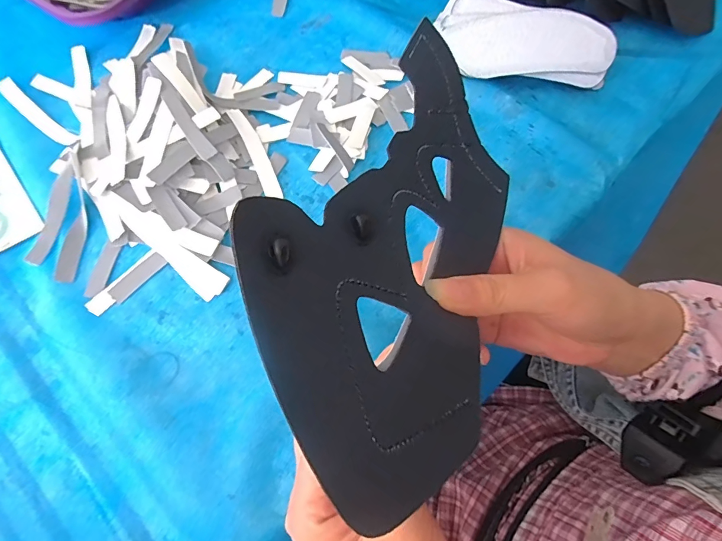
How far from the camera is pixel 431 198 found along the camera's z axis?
0.20m

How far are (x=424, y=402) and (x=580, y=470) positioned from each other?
0.26m

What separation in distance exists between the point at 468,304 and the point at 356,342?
0.197 ft

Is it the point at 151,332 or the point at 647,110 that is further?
the point at 647,110

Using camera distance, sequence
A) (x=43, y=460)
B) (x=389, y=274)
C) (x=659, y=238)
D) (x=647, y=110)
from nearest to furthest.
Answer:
(x=389, y=274) < (x=43, y=460) < (x=647, y=110) < (x=659, y=238)

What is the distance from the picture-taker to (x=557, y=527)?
301 millimetres

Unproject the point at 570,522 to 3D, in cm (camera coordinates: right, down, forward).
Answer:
(15.6, 18.8, 29.6)

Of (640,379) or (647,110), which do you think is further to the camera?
(647,110)

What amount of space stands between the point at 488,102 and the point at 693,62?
20.8cm

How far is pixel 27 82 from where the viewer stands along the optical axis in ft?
1.18

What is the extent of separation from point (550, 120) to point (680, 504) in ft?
0.94

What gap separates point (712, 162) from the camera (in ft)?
5.08

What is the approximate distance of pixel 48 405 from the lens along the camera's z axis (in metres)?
0.27

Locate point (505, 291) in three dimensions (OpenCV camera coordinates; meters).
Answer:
(0.068, 0.010, 0.187)

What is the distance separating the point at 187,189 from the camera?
31.4 cm

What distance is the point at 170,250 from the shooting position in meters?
0.30

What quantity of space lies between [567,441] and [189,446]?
328mm

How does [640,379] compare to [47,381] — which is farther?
[47,381]

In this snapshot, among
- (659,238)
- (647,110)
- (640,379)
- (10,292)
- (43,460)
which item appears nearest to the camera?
(640,379)

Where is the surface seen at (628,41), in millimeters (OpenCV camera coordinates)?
(255, -219, 380)

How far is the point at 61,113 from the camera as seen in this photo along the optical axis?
35.3 cm

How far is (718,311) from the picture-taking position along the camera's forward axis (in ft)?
0.74

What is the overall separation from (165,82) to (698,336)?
411 mm
